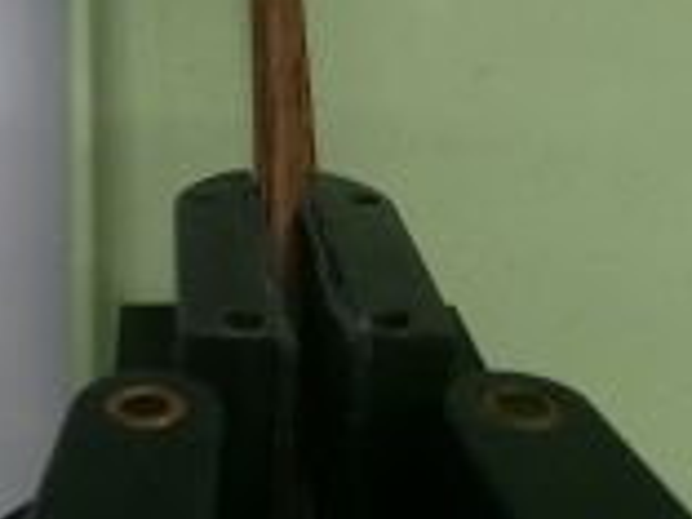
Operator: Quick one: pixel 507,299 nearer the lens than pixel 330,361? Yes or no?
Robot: No
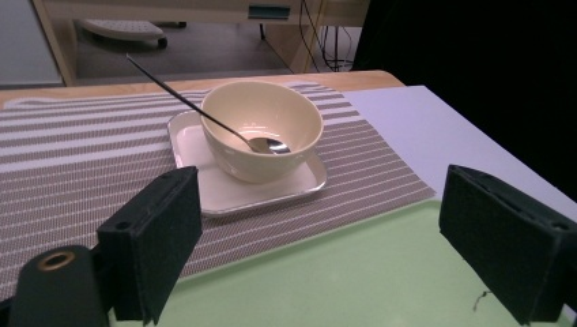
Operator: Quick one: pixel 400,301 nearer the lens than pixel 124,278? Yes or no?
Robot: No
